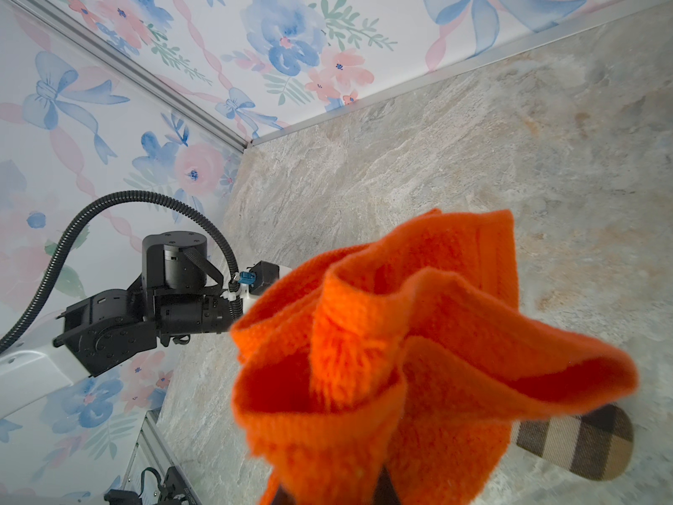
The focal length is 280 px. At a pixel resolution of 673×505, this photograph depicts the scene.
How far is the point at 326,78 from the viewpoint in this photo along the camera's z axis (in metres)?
0.537

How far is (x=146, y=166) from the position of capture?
27.46 inches

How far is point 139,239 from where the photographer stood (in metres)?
0.691

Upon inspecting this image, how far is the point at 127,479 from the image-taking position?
2.253ft

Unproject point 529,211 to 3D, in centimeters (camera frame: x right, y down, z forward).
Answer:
(20.2, -4.0, 29.3)

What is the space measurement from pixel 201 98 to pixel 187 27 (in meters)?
0.206

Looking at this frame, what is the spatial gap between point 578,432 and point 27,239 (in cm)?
86.5

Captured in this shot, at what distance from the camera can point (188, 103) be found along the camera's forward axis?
731mm

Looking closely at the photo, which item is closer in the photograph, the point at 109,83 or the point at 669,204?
the point at 669,204

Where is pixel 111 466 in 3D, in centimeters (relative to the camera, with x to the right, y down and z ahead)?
(-53.8, 47.8, 67.9)

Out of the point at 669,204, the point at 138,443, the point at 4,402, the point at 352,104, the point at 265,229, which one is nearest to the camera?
the point at 669,204

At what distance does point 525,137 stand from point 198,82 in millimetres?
671

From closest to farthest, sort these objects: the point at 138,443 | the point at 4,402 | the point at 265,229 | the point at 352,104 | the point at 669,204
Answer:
1. the point at 669,204
2. the point at 4,402
3. the point at 352,104
4. the point at 265,229
5. the point at 138,443

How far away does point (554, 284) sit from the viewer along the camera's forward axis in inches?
10.33

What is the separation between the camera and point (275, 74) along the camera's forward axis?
0.562 metres

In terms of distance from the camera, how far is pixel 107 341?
0.317 m

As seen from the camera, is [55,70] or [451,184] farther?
[55,70]

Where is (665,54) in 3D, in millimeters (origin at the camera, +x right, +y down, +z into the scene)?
(304, -170, 258)

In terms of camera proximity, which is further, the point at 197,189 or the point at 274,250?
the point at 197,189

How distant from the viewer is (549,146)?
0.298 metres

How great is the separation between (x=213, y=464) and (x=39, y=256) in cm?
51.4

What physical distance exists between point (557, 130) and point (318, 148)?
397 mm

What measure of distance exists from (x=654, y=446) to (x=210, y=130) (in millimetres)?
931
